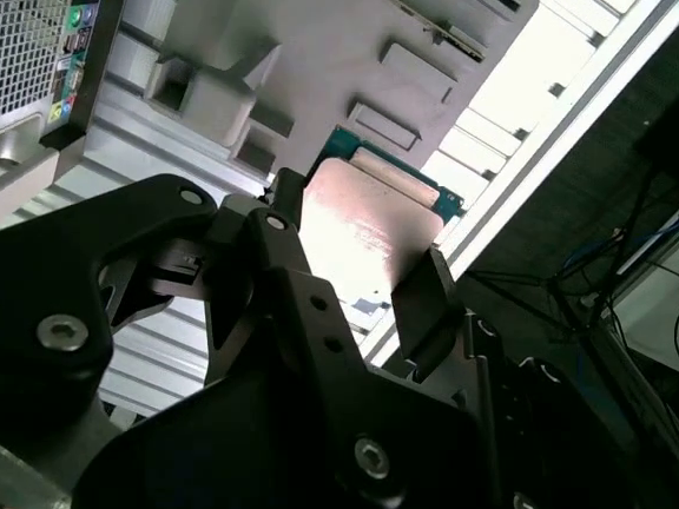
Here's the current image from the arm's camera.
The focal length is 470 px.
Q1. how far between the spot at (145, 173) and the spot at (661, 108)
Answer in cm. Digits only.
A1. 126.5

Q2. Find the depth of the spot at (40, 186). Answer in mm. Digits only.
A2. 324

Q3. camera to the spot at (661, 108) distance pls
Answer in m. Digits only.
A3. 1.167

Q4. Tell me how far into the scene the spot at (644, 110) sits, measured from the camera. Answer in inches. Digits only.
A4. 46.1

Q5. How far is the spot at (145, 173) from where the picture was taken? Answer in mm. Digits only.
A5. 396

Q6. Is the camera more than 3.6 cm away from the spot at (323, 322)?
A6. yes

